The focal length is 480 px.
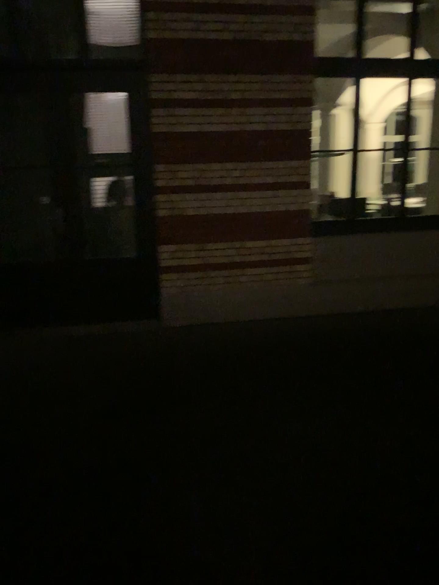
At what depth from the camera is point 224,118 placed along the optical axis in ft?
14.9

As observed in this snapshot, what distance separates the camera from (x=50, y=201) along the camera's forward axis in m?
4.68

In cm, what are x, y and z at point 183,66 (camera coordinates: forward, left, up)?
(439, 32, 199)

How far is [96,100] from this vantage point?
453 centimetres

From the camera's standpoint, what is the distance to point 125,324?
4.91 m

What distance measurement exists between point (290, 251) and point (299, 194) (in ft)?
1.90

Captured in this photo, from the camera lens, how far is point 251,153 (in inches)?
183

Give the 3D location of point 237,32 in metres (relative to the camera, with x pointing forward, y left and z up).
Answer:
(4.40, -0.17, 2.31)

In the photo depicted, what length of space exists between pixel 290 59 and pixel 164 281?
7.91 feet

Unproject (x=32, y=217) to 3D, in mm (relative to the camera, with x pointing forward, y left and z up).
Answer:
(4688, 1805, 668)

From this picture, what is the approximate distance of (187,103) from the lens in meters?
4.48

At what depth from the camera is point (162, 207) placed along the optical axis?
4.68 metres

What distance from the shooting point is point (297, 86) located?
15.0ft

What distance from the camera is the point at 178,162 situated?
4586 millimetres
